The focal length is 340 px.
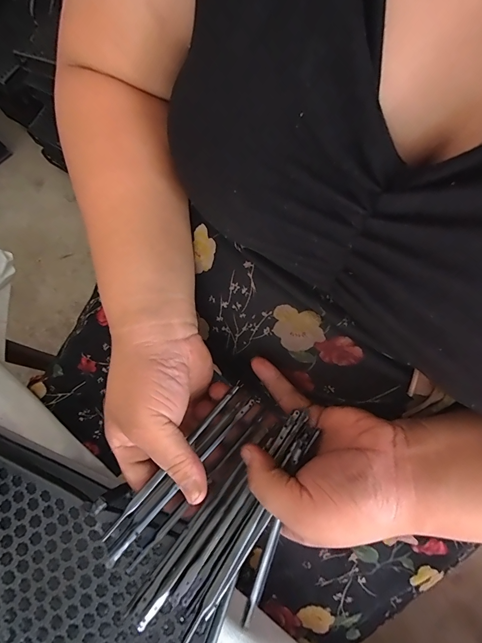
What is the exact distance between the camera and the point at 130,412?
203mm

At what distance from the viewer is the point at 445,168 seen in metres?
0.14

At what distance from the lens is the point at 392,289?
0.17 m

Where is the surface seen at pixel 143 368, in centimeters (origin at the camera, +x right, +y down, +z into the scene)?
(-6.1, 2.9, 20.9)

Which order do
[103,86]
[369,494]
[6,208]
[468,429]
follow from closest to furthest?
[369,494]
[468,429]
[103,86]
[6,208]

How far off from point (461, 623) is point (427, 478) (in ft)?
2.65

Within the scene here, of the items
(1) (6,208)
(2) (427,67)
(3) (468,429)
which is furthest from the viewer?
(1) (6,208)

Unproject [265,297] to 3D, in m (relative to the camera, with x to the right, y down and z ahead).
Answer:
(0.018, -0.017, 0.248)

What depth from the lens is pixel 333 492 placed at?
18.2 centimetres

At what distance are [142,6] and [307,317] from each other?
209 millimetres

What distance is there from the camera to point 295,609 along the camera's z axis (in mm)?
320

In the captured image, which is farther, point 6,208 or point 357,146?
point 6,208

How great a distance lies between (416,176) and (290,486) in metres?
0.17

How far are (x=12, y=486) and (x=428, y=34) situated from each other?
0.33 m

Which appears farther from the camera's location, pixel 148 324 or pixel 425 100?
pixel 148 324

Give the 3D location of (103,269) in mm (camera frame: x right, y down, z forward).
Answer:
(-94, -36, 232)

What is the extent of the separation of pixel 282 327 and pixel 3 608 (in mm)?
256

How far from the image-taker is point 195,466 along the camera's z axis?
0.21 meters

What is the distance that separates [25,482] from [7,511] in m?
0.02

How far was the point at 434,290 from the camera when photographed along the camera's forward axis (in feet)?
0.50

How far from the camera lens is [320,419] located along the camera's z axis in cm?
24.1

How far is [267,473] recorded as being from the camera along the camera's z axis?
0.656 ft
